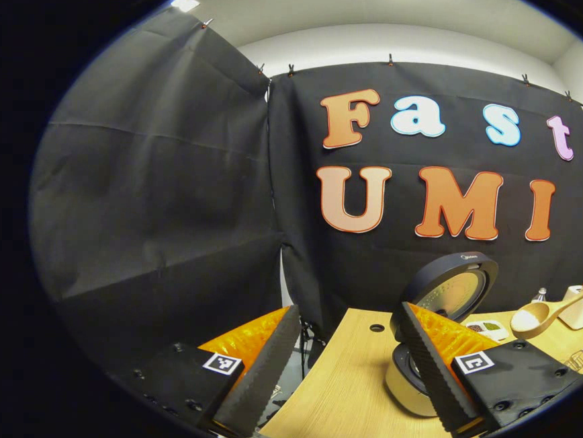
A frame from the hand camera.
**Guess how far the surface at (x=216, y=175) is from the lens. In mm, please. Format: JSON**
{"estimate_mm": 711}

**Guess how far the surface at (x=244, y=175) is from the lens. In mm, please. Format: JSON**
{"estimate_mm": 843}

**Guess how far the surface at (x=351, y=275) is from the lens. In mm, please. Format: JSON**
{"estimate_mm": 890}

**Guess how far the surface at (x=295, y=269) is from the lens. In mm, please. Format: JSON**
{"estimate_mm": 1037}

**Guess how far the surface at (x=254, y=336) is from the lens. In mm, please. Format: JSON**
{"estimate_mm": 108}

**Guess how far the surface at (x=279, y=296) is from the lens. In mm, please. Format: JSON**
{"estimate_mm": 1023}

